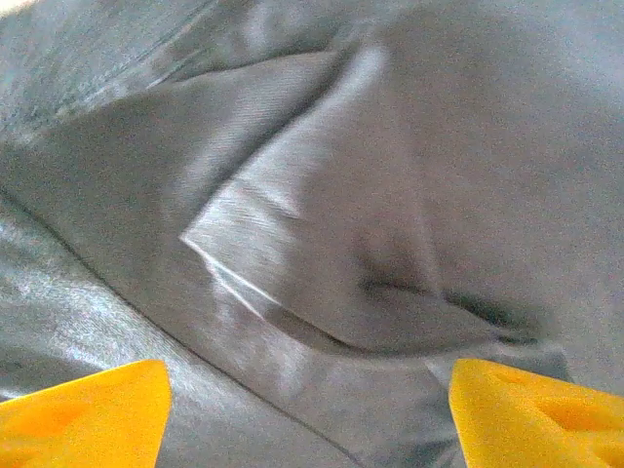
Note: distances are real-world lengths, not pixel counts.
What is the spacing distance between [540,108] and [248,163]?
0.110 meters

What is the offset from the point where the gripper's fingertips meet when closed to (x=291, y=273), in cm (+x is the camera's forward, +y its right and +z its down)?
(4.5, -0.6, -2.1)

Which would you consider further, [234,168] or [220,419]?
[220,419]

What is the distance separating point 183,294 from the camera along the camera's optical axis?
0.439 feet

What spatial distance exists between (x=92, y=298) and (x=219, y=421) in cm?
7.4

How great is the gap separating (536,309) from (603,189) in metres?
0.061

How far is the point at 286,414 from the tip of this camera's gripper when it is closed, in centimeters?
8.6

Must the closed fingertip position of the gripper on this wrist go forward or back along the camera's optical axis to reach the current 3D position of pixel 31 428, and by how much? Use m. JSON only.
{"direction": "back", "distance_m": 0.025}

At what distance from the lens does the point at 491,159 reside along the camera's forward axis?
0.472ft

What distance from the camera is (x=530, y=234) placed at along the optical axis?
0.535 feet

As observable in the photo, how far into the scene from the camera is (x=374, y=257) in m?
0.148

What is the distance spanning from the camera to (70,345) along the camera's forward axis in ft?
0.425

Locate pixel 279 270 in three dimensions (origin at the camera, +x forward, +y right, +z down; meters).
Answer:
(0.136, -0.010, 0.013)

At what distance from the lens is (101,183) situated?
0.373 feet

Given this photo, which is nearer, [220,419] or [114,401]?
[114,401]

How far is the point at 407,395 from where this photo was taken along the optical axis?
182 mm

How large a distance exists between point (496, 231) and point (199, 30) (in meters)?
0.133

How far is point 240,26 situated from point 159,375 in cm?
9.5

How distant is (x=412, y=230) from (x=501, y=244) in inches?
1.74

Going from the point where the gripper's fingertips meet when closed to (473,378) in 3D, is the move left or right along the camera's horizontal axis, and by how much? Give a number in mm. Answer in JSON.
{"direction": "right", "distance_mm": 35}

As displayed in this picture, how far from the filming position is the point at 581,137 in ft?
0.495

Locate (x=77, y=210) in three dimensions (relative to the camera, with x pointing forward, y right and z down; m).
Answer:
(0.115, -0.069, -0.008)

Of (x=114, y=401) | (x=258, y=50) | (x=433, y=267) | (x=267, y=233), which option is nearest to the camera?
(x=114, y=401)

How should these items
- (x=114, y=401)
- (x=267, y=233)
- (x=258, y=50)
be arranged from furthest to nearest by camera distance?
1. (x=267, y=233)
2. (x=258, y=50)
3. (x=114, y=401)

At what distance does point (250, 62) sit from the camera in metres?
0.111

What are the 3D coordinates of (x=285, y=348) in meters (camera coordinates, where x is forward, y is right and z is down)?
(0.153, -0.008, 0.045)
